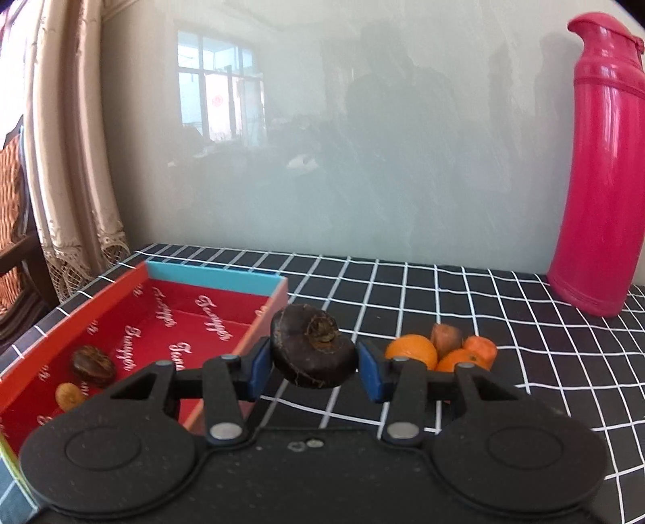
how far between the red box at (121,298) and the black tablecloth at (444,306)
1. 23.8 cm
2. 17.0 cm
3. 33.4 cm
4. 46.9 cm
3. 33.4 cm
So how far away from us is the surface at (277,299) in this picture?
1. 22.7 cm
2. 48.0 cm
1. 22.7 cm
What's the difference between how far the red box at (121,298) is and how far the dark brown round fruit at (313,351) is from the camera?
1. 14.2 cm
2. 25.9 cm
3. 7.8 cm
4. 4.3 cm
1. 14.2 cm
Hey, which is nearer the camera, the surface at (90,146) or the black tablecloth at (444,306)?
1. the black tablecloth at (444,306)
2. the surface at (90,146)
1. the black tablecloth at (444,306)
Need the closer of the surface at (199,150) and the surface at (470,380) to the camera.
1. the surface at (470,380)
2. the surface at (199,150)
1. the surface at (470,380)
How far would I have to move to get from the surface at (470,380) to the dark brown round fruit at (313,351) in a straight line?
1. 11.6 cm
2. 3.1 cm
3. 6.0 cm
3. 6.0 cm
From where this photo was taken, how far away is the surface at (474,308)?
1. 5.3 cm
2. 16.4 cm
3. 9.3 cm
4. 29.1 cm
4. 29.1 cm
